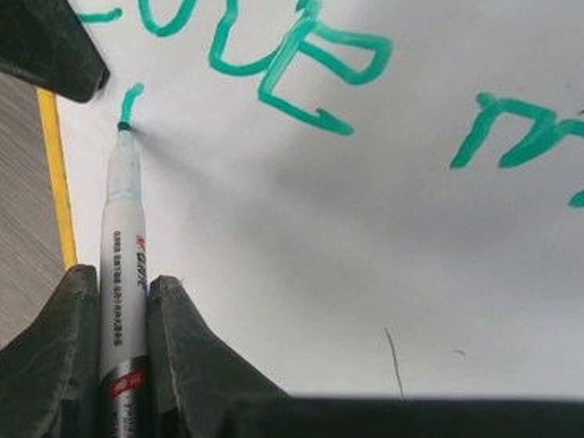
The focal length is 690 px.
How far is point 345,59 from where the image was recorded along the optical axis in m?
0.140

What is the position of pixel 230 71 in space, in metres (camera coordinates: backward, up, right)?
(-0.152, 0.033, -0.014)

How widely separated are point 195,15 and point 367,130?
44 millimetres

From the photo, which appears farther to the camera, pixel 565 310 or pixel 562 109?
pixel 565 310

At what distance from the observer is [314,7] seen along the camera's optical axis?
13.3 cm

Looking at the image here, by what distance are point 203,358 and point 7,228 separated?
0.241 meters

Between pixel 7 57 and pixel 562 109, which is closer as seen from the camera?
pixel 562 109

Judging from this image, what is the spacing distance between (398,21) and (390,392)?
139 mm

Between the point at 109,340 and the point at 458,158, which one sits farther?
the point at 458,158

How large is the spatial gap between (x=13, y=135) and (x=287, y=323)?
0.165 meters

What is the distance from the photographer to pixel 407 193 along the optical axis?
6.37 inches

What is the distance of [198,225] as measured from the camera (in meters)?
0.201

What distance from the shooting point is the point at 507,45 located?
12.7cm

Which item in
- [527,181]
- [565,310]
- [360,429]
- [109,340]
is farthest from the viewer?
[565,310]

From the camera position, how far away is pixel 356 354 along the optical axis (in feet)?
0.735

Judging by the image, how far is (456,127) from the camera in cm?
14.3

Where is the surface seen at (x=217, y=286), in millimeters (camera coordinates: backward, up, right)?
(-223, -22, -25)

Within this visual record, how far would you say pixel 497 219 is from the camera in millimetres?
158

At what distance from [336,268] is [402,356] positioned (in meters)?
0.041

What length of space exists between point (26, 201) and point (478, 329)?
0.207 m

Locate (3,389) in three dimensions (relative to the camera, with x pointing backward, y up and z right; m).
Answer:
(-0.080, -0.021, -0.035)

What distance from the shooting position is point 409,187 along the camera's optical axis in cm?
16.0

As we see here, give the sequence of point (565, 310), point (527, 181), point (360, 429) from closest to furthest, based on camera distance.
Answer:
point (360, 429), point (527, 181), point (565, 310)
